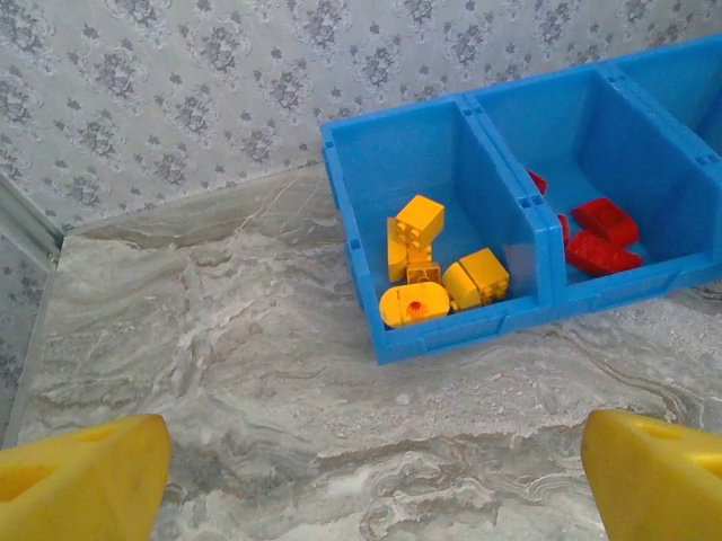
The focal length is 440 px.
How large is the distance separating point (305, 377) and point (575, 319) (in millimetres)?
259

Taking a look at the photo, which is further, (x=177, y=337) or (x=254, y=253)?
(x=254, y=253)

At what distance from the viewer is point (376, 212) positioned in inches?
20.46

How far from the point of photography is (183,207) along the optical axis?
0.58 metres

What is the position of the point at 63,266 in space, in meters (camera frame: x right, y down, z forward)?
(-0.374, -0.006, 0.541)

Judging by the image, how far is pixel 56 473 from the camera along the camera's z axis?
0.07m

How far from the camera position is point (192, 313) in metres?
0.47

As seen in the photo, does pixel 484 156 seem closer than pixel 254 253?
Yes

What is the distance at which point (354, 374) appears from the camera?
1.339 ft

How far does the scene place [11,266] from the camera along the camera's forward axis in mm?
543

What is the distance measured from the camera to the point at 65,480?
0.07 m

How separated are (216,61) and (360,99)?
17.8cm

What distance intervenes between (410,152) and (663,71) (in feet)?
0.93

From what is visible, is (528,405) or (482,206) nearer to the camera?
(528,405)

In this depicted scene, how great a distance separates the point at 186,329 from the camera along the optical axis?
1.515 feet

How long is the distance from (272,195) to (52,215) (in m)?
0.30

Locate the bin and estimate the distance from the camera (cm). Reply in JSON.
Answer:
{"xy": [451, 338], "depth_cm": 37.4}

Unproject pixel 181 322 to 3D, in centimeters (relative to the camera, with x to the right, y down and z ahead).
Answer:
(-19.7, 5.5, 46.8)
